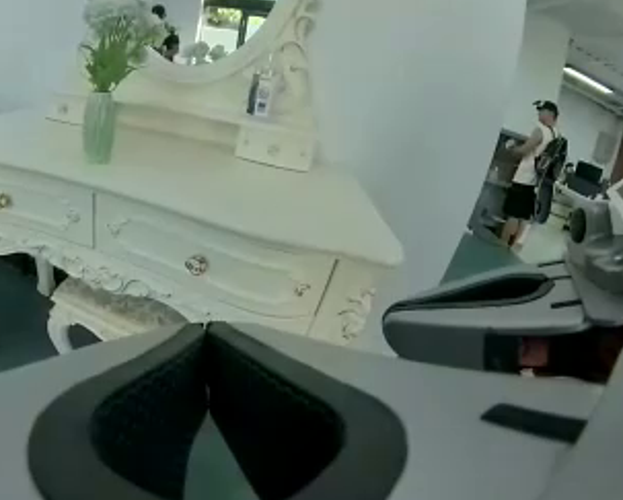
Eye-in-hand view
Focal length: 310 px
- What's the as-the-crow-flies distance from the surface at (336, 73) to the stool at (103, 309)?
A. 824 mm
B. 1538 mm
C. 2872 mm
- A
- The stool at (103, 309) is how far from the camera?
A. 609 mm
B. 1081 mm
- A
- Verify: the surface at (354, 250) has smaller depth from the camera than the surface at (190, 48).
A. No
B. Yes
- B
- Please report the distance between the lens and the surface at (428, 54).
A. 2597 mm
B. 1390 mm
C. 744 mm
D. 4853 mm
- C
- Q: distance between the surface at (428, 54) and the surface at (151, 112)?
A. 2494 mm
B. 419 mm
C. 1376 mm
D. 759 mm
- D
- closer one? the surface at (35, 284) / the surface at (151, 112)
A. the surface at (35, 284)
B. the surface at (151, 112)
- B
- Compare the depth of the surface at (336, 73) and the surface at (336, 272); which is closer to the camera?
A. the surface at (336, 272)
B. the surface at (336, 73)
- A
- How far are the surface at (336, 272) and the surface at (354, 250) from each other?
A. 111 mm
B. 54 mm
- B
